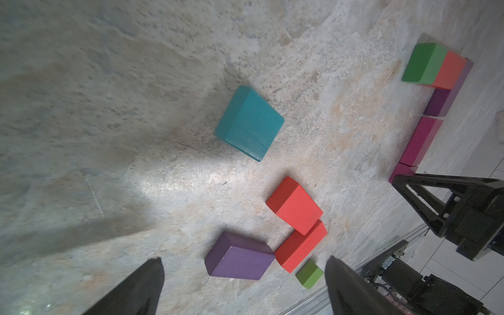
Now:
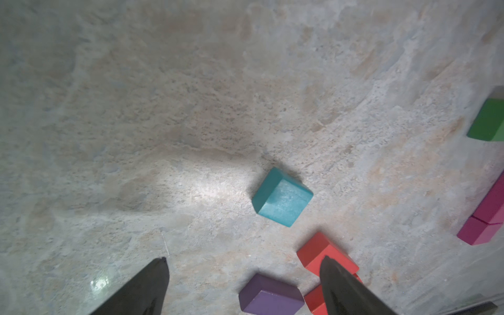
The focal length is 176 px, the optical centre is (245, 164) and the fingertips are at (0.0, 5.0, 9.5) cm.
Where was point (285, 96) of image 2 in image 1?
out of view
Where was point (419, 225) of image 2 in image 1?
[365, 171]
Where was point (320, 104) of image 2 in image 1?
[288, 8]
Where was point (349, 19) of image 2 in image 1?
out of view
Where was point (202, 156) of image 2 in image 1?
[142, 52]
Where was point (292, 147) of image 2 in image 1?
[259, 63]
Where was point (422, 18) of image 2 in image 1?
out of view
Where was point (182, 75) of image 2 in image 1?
out of view
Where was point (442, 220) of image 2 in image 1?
[381, 166]
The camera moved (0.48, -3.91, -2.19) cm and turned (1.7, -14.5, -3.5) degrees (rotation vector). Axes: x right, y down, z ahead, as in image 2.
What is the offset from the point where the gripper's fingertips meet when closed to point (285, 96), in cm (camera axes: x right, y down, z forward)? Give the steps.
In image 1: out of view, so can't triangulate
Depth by eye ≈ 10.3 cm
Right of the camera ≈ 2.3 cm
Down from the camera ≈ -3.8 cm
From the fingertips = (right, down, depth) - fingertips = (2.3, -3.8, 10.3) - (0.0, 5.0, 9.5) = (2.3, -8.8, 0.8) cm
If I closed now, would that point be between the fingertips? no
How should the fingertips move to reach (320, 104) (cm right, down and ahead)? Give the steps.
In image 1: (288, 8)
Lens distortion: small
Without the rotation = (288, 8) rotated by (-1.7, 14.5, 3.5) degrees = (348, 6)
Disparity in y = 6 - 104 = -98 px
Pixels from centre = 6 - 164 = -158 px
Depth = (focal length × move down - pixels from centre × move ahead) / disparity = (176 × (-3.91) - (-158) × (-2.19)) / (-98) = (-688.16 - 346.02) / (-98) = -1034.18 / (-98) = 10.6 cm
Right of the camera ≈ 4.5 cm
Down from the camera ≈ -3.4 cm
From the fingertips = (right, down, depth) - fingertips = (4.5, -3.4, 10.6) - (0.0, 5.0, 9.5) = (4.5, -8.4, 1.1) cm
If I closed now, would that point be between the fingertips? no
